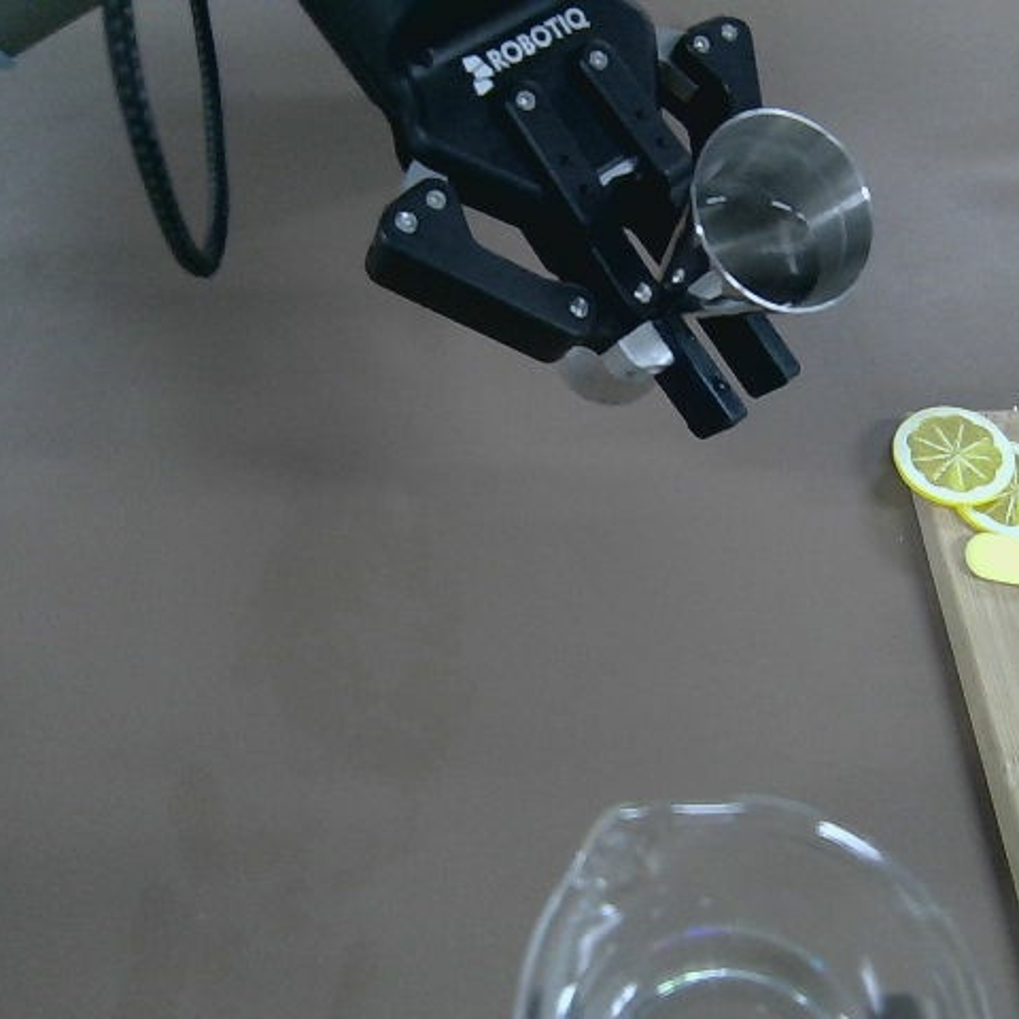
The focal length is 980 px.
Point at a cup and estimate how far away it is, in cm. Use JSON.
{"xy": [744, 907], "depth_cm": 38.2}
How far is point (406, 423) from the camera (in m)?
0.49
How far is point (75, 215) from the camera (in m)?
0.54
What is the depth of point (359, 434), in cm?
48.2
